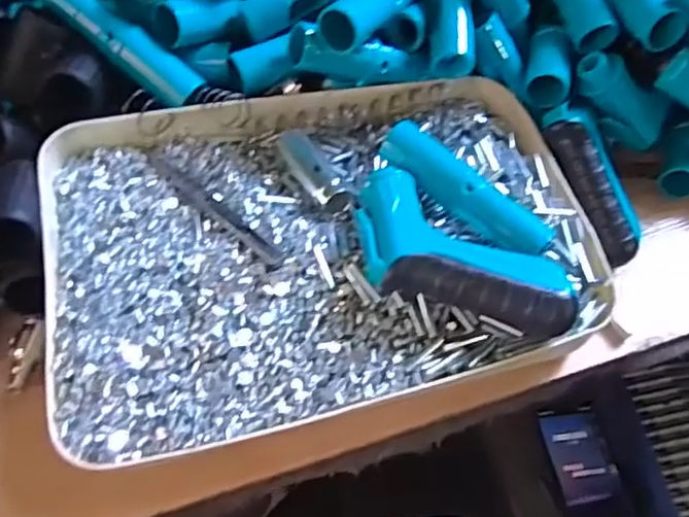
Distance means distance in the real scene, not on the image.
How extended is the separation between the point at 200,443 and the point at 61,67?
24.8 cm

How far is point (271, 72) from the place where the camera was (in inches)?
16.78

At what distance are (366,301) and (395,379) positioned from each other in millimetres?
49

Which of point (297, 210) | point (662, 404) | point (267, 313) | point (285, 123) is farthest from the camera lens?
point (662, 404)

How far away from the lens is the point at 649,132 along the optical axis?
46.4 centimetres

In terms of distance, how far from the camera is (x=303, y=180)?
40.6cm

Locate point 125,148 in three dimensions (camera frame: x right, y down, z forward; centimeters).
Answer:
(-14.7, -7.4, 42.0)

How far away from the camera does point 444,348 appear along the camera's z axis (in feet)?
1.144

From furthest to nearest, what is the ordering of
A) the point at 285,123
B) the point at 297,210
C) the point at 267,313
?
the point at 285,123, the point at 297,210, the point at 267,313

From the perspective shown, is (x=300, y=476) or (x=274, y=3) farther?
(x=274, y=3)

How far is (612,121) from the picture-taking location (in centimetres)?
45.4

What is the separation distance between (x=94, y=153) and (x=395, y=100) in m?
0.214

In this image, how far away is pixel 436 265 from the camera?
0.334 meters

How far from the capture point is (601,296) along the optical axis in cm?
37.8

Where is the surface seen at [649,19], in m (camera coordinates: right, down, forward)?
(0.203, -0.160, 0.416)

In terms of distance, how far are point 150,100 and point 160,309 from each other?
147 millimetres

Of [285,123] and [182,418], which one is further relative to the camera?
[285,123]

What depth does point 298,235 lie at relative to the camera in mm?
378

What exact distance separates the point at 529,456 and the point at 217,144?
1.576ft

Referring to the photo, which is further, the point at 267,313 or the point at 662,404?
the point at 662,404

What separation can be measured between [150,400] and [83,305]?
0.226 feet

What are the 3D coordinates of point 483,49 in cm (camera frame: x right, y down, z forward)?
(10.3, -15.4, 46.1)

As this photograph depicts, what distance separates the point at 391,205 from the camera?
363 millimetres
